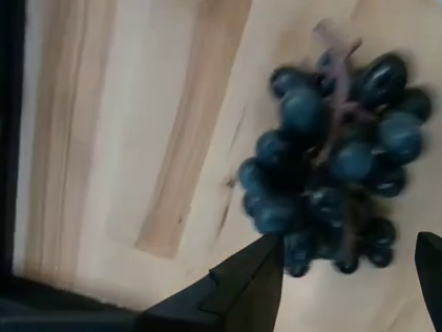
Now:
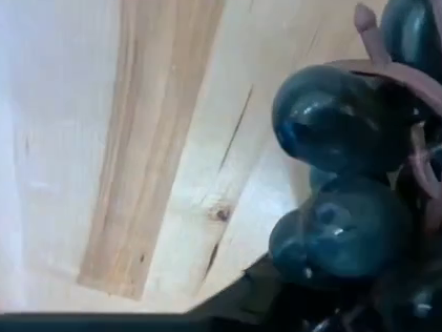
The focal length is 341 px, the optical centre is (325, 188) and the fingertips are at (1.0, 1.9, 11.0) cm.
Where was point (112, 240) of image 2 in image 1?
[163, 207]
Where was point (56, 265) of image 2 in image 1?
[125, 231]
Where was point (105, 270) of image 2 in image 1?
[155, 232]
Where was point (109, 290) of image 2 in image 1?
[154, 250]
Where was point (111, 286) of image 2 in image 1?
[157, 247]
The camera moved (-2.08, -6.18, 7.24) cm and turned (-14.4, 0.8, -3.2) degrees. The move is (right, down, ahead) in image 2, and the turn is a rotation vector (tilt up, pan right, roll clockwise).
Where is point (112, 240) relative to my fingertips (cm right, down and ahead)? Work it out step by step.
Match in image 1: (163, 207)
Lens distortion: small
With the camera's turn undone = (163, 207) rotated by (14.4, -0.8, 3.2) degrees = (155, 111)
Disparity in y = 111 − 240 = -129 px
Pixels from centre = 111 − 188 = -77 px
Depth = (focal length × move down − pixels from centre × move ahead) ÷ disparity = (341 × (-6.18) − (-77) × 7.24) ÷ (-129) = (-2107.38 − (-557.48)) ÷ (-129) = -1549.9 ÷ (-129) = 12.0 cm
Right of the camera = (x − centre x) × depth ÷ focal length = (112 − 325) × 12.0 ÷ 341 = -7.5 cm
Down from the camera = (y − centre y) × depth ÷ focal length = (240 − 188) × 12.0 ÷ 341 = 1.8 cm
Offset = (right, down, depth) − fingertips = (-7.5, 1.8, 12.0) − (1.0, 1.9, 11.0) = (-8.5, -0.1, 1.0) cm
Is that point where the fingertips would close? no
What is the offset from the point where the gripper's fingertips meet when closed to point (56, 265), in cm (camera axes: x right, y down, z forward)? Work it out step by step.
Match in image 1: (125, 231)
Lens distortion: small
With the camera's turn undone = (125, 231) rotated by (14.4, -0.8, 3.2) degrees = (118, 133)
Disparity in y = 133 − 265 = -132 px
Pixels from centre = 133 − 188 = -55 px
Depth = (focal length × move down − pixels from centre × move ahead) ÷ disparity = (341 × (-6.18) − (-55) × 7.24) ÷ (-132) = (-2107.38 − (-398.2)) ÷ (-132) = -1709.18 ÷ (-132) = 12.9 cm
Right of the camera ≈ -10.3 cm
Down from the camera ≈ 3.0 cm
Offset = (right, down, depth) − fingertips = (-10.3, 3.0, 12.9) − (1.0, 1.9, 11.0) = (-11.3, 1.1, 1.9) cm
Is that point where the fingertips would close? no
